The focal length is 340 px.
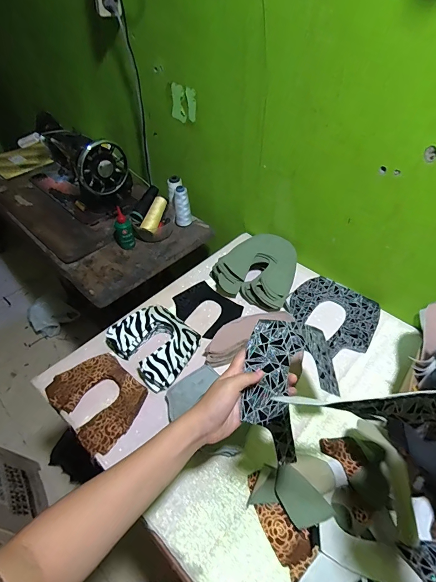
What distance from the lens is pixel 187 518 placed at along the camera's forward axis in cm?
49.0

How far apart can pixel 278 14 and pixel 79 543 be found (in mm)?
764

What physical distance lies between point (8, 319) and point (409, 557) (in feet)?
5.800

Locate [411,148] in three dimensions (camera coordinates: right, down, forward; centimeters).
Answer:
(30.3, -22.3, 52.7)

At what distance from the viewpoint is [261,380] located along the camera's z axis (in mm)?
436

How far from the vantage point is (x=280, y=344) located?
0.446 meters

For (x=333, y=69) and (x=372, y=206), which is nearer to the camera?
(x=333, y=69)

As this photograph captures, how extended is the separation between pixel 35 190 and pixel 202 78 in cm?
62.0

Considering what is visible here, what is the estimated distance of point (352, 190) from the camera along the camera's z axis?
63.8 cm

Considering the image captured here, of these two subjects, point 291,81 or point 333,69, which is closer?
point 333,69

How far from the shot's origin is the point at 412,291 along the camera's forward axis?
0.639 metres

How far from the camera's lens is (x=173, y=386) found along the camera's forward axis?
2.005 ft

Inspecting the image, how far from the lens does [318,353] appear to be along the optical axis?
491 mm

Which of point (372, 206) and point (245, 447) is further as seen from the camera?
point (372, 206)

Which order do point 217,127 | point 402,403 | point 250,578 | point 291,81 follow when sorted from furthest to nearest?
point 217,127
point 291,81
point 250,578
point 402,403

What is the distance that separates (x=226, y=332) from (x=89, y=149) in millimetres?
534

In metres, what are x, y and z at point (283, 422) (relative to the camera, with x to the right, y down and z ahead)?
(0.086, 0.170, 0.436)

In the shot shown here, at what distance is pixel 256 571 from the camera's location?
0.450 m

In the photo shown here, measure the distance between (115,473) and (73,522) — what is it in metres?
0.053

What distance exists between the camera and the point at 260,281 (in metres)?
0.727

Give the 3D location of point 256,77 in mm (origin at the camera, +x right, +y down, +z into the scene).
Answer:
(74, -410, 644)

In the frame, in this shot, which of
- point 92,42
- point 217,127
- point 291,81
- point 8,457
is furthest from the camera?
point 8,457

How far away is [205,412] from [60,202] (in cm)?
85.6
